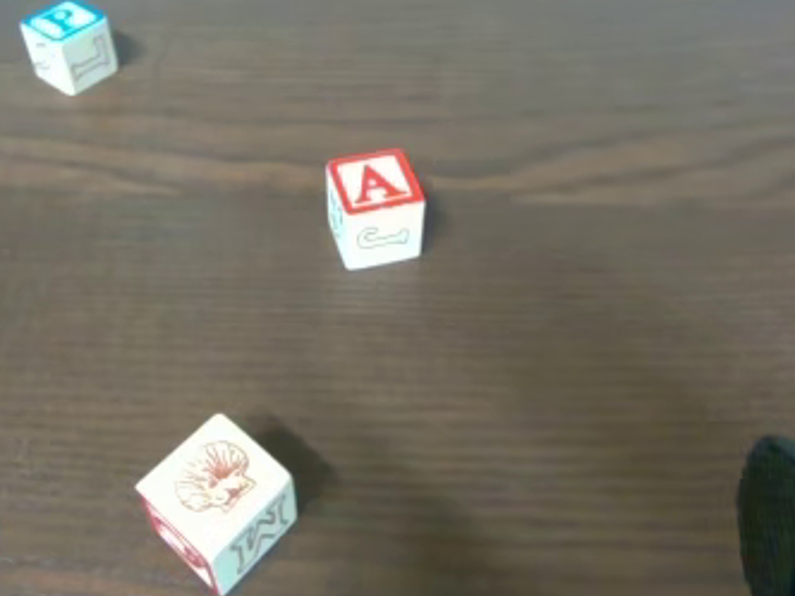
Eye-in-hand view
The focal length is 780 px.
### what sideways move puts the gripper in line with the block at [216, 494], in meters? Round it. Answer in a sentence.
In the left-right direction, the block at [216, 494] is displaced from the claw by 0.04 meters to the left.

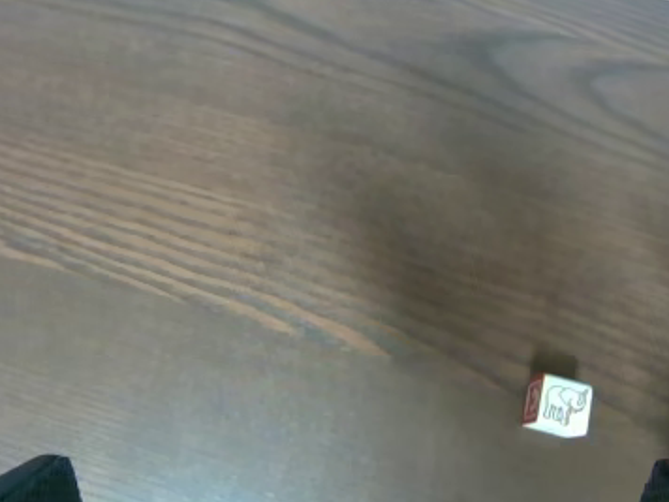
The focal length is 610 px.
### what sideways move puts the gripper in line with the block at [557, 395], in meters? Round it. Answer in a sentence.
In the left-right direction, the block at [557, 395] is displaced from the claw by 0.12 meters to the right.

